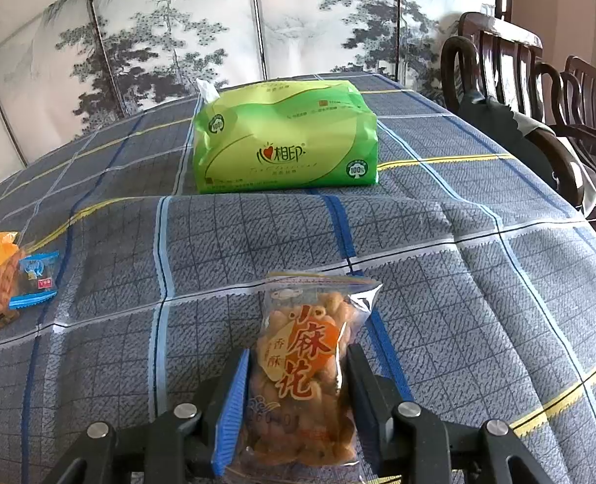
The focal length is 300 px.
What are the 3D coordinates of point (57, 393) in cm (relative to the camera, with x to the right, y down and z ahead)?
(-13.2, 7.8, 10.8)

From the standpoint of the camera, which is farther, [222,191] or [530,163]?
[530,163]

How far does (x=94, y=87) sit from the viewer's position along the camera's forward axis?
715 millimetres

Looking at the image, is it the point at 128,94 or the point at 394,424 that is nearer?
the point at 394,424

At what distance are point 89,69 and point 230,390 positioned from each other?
3.467 ft

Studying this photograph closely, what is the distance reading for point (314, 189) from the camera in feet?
0.701

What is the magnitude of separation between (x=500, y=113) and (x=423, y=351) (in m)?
0.873

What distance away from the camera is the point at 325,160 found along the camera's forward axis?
0.197 metres

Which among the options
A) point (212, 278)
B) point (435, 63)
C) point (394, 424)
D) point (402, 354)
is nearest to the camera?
point (394, 424)

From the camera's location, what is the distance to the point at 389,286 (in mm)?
149

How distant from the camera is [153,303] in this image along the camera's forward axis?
0.148 meters

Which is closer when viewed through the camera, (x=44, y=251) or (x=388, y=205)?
(x=388, y=205)

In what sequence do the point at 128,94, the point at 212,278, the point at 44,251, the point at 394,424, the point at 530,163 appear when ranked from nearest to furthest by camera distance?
the point at 394,424 → the point at 212,278 → the point at 44,251 → the point at 530,163 → the point at 128,94

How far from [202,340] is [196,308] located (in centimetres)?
2.0

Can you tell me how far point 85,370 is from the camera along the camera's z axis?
0.117 metres

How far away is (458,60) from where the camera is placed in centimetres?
89.9

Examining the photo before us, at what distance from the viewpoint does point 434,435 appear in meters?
0.059

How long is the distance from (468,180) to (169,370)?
25.3cm

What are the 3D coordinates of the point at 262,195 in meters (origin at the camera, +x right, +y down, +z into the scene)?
(-0.022, -0.030, 0.188)

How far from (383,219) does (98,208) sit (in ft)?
0.705

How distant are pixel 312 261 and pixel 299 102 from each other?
11.3cm

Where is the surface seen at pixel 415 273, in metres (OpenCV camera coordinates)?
(0.063, 0.016, 0.151)

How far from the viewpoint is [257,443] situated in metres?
0.087
